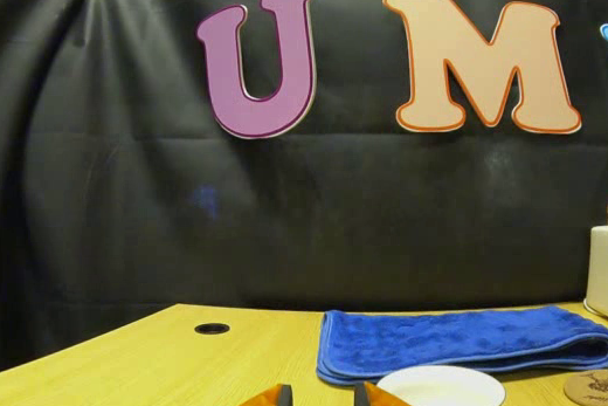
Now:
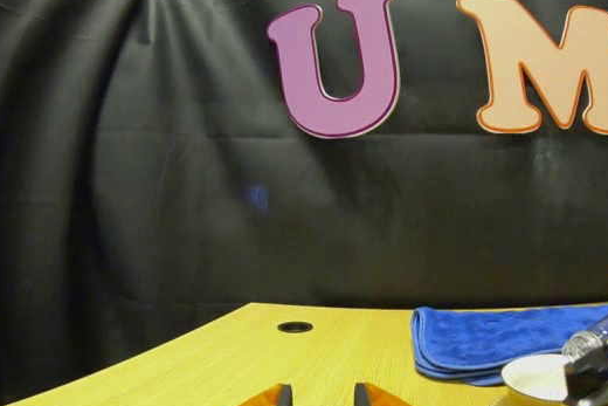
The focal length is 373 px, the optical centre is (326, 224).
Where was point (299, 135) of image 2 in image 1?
[223, 135]
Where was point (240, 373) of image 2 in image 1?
[143, 373]
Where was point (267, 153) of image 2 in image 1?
[191, 154]
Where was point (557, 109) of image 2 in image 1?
[483, 106]
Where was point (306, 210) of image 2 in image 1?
[227, 210]
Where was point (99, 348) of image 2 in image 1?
[33, 347]
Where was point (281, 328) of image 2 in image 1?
[198, 329]
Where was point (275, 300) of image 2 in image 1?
[199, 301]
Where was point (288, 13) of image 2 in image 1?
[216, 13]
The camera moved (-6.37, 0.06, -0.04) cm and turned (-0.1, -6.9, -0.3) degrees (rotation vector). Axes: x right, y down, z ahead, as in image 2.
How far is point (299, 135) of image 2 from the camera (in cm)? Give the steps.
In image 1: (223, 135)
Lens distortion: too large to triangulate
Depth ≈ 68.0 cm
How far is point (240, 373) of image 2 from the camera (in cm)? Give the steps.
In image 1: (143, 373)
Lens distortion: too large to triangulate
Depth ≈ 35.6 cm
